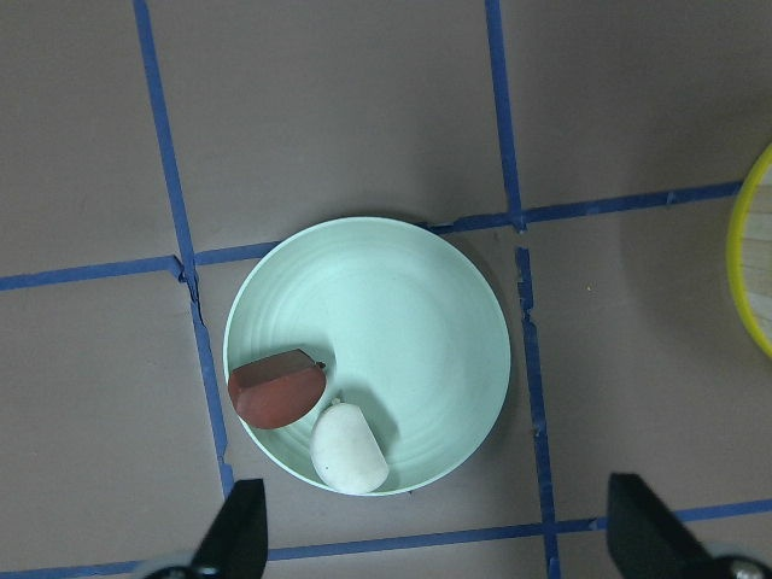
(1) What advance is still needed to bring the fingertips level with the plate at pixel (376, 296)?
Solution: Approx. 9.9 in
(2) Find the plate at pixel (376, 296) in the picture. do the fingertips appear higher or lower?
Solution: Lower
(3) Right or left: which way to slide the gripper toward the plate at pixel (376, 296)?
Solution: Left
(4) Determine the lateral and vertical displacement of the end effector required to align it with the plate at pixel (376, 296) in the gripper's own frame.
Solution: Left: 0.9 in, up: 1.0 in
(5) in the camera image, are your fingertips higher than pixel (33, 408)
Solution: No
